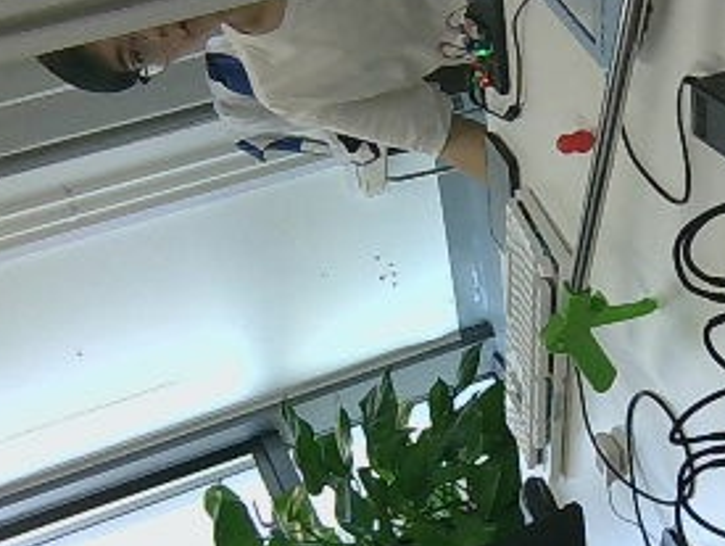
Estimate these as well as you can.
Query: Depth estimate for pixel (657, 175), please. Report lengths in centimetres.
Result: 103.6
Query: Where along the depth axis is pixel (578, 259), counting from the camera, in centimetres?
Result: 104.4
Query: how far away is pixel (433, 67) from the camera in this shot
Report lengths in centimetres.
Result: 169.7
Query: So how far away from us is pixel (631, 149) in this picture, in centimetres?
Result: 106.9
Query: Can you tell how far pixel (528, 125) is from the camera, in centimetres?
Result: 131.2
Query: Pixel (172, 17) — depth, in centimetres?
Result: 54.3
